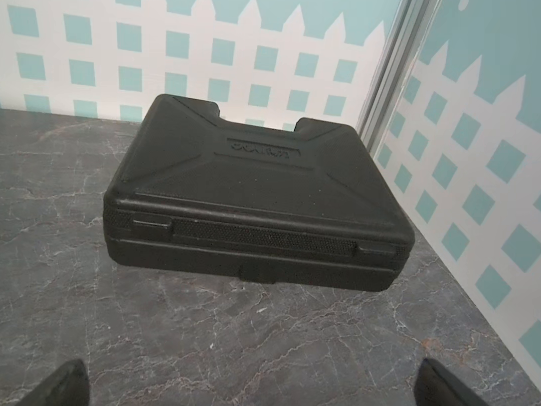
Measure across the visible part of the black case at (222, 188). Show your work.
Real size ≈ 22.4 cm
Edge pixels: (113, 175), (404, 212)
Size in the image = √((404 - 113)² + (212 - 175)²) = 293 px
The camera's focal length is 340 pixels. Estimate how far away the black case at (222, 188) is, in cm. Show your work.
Depth = focal length · real size / size in the image = 340 · 22.4 / 293 = 26.0 cm
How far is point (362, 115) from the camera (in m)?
0.53
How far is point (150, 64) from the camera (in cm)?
45.1
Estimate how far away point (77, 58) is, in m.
0.43
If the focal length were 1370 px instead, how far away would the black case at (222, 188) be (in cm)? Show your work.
Depth = focal length · real size / size in the image = 1370 · 22.4 / 293 = 104.7 cm
